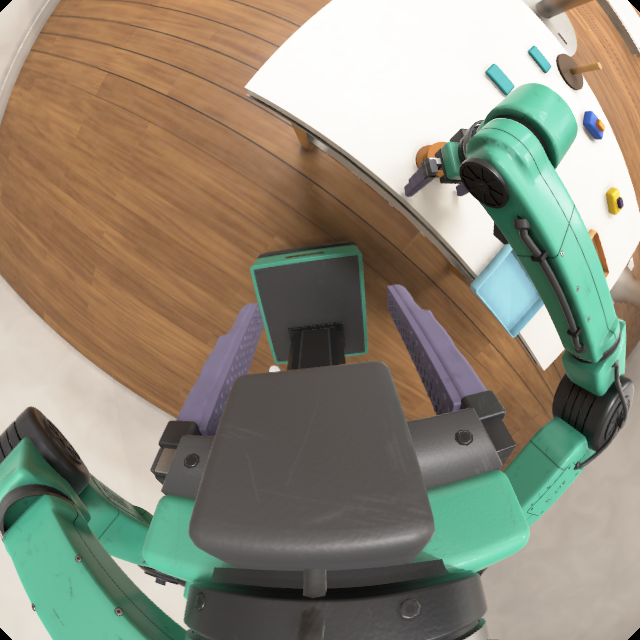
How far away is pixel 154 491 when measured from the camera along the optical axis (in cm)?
117.1

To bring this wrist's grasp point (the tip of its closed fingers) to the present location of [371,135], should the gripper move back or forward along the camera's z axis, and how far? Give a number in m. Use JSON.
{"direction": "forward", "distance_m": 0.166}

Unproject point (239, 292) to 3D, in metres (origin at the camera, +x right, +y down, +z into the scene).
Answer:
(-0.378, -0.129, 1.214)

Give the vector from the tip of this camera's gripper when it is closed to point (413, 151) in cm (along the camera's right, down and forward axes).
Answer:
(14.4, -25.4, 17.5)

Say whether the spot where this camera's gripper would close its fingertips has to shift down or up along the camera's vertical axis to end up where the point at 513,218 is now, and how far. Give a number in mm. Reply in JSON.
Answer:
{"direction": "up", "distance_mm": 61}

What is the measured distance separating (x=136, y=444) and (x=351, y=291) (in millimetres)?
1625

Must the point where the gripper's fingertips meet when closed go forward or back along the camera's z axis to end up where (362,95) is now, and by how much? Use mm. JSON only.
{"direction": "forward", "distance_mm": 133}

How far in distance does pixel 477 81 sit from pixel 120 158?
1.400 metres

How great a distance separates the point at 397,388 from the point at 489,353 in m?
0.622

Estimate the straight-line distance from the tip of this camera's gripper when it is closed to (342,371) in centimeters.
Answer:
12.1

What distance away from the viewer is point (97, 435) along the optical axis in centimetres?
115.1

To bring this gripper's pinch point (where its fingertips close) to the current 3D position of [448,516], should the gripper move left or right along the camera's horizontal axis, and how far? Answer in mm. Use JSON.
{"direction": "right", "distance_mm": 22}

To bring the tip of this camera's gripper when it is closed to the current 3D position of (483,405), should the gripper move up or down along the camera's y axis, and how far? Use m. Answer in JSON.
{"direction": "down", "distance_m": 0.035}

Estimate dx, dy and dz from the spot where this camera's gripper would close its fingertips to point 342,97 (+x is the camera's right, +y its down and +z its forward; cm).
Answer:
(3.2, -32.5, 13.6)

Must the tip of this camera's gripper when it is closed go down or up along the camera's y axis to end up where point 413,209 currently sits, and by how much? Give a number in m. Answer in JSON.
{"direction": "up", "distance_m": 0.172}

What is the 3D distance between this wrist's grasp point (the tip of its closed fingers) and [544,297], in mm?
192

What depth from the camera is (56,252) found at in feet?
3.432

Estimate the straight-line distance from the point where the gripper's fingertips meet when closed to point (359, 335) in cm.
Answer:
89.3

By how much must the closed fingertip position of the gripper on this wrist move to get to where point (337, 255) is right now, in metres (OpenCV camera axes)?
(0.057, -0.210, 0.723)

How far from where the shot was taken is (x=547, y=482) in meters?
0.166
